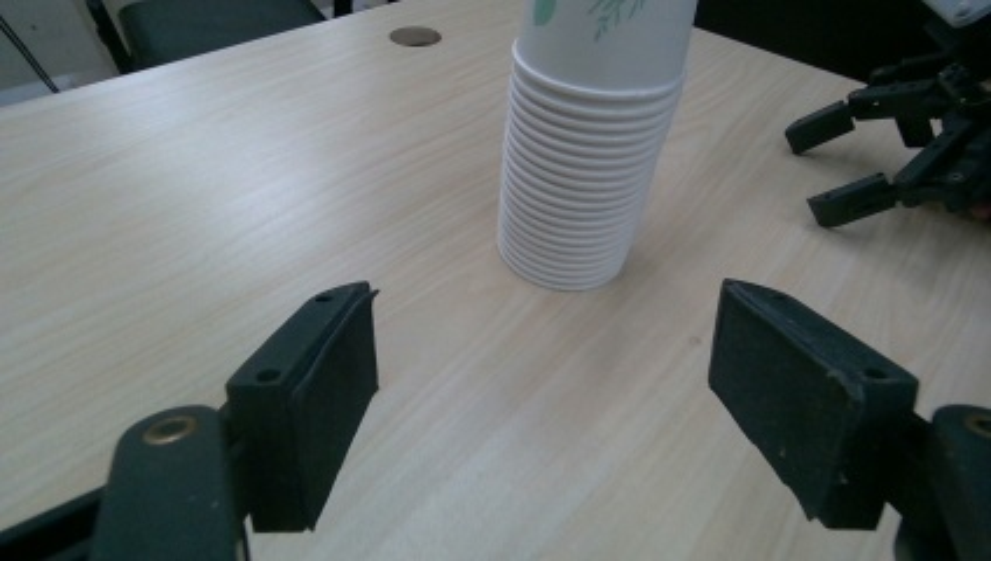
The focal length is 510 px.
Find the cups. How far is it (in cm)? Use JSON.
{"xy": [592, 150], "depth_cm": 20.3}
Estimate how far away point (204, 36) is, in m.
0.98
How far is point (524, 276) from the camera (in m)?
0.27
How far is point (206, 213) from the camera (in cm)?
28.7
